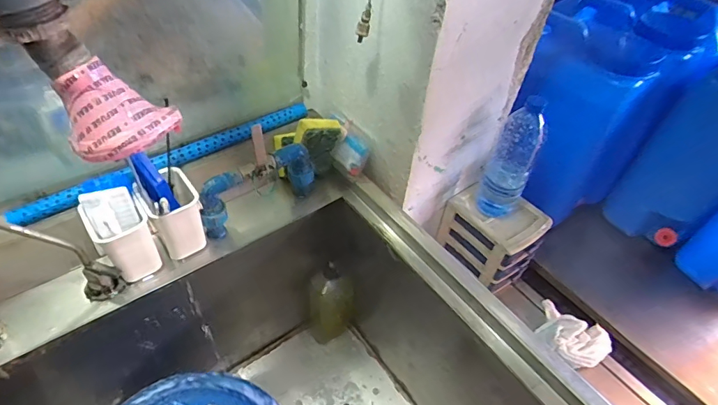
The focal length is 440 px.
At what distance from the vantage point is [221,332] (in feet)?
3.195

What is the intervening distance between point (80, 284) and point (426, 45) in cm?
60.5

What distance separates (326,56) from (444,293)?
45.4cm

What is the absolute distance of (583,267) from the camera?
45.97 inches

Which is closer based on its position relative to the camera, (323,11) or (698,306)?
(323,11)

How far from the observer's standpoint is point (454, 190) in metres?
0.911

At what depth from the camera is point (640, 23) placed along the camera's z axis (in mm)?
1033

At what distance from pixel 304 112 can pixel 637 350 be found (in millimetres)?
852

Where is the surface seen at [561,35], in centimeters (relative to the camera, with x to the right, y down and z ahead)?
(44.9, -37.0, 99.0)

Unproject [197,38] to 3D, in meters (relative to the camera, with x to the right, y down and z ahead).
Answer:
(-0.240, -0.242, 0.647)

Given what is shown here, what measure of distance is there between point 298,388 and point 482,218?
0.538m

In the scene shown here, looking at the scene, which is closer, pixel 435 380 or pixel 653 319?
pixel 435 380

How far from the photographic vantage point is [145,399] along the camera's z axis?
20.85 inches

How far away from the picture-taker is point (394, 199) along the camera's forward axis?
2.634 feet

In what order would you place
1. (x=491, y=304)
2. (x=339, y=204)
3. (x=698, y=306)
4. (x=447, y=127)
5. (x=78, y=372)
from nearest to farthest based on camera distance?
(x=491, y=304) < (x=447, y=127) < (x=339, y=204) < (x=78, y=372) < (x=698, y=306)

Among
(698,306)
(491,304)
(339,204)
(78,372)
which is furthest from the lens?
(698,306)

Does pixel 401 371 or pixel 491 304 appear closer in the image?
pixel 491 304

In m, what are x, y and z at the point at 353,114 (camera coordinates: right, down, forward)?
(-0.010, -0.158, 0.790)

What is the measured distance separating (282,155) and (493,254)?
1.552 ft

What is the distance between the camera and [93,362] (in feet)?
3.011

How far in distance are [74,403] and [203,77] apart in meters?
0.737

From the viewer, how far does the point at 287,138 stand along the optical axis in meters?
0.776

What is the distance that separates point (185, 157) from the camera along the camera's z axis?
0.730m
